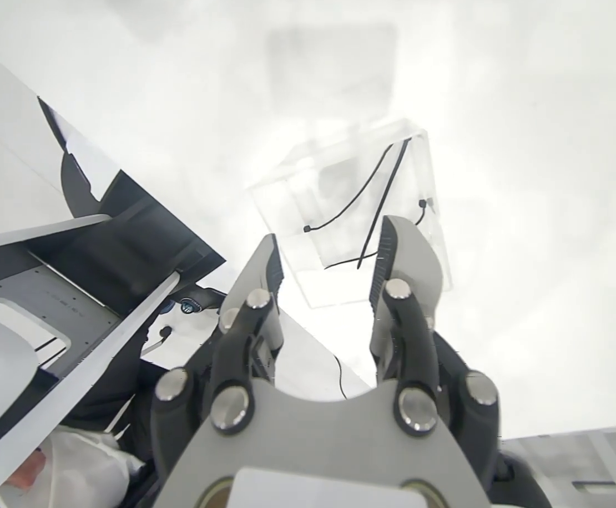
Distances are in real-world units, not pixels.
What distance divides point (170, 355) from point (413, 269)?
1.964 m

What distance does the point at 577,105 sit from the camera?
106 millimetres

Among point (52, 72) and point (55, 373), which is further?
point (55, 373)

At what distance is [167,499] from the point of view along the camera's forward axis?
0.177 feet

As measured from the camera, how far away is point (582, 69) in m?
0.098

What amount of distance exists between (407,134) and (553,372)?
24.9 cm

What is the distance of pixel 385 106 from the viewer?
130 millimetres

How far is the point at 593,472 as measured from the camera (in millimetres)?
1402

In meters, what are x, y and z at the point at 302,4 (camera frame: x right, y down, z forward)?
(-0.003, -0.126, 0.114)

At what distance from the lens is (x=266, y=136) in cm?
15.8

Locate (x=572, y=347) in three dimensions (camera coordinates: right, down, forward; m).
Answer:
(0.217, 0.076, 0.192)

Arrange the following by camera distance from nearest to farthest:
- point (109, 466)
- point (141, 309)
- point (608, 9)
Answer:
point (608, 9) < point (141, 309) < point (109, 466)

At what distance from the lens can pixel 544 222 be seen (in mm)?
142

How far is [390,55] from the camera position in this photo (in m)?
0.116

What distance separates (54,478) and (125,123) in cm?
83.8

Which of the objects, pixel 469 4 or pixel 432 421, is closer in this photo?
pixel 432 421

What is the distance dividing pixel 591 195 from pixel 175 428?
0.218 metres
